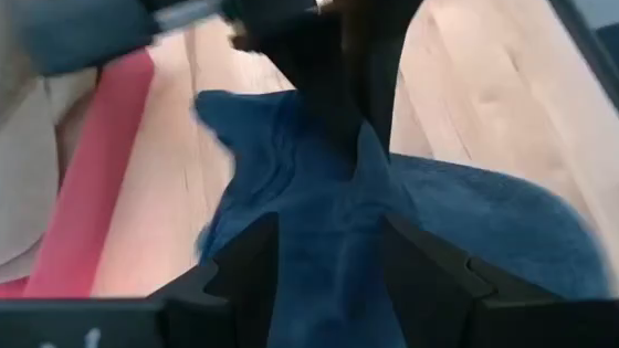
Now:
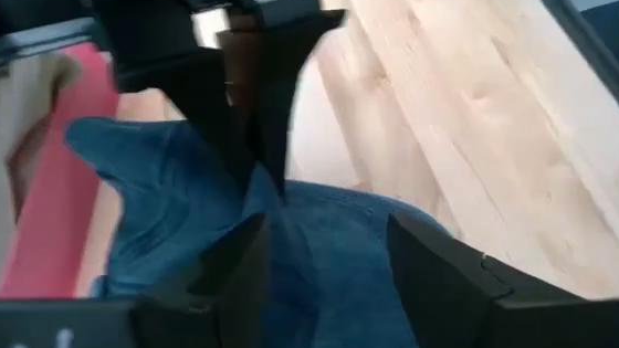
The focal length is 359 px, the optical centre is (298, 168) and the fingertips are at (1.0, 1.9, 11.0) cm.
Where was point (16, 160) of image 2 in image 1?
[63, 129]
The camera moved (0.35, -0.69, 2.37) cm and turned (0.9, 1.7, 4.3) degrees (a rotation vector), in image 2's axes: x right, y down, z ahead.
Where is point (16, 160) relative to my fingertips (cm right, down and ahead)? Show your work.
Match in image 1: (63, 129)
Lens distortion: small
Without the rotation = (63, 129) rotated by (-0.9, -1.7, -4.3) degrees = (46, 152)
Shift in x = 46 − 16 = 30 px
Pixels from centre = 46 − 298 = -252 px
Depth = (focal length × move right − pixels from centre × move ahead) / shift = (359 × 0.35 − (-252) × 2.37) / 30 = (125.65 − (-597.24)) / 30 = 722.89 / 30 = 24.1 cm
Right of the camera ≈ -19.2 cm
Down from the camera ≈ -0.5 cm
From the fingertips = (right, down, depth) − fingertips = (-19.2, -0.5, 24.1) − (1.0, 1.9, 11.0) = (-20.2, -2.4, 13.1) cm
Between the fingers? no
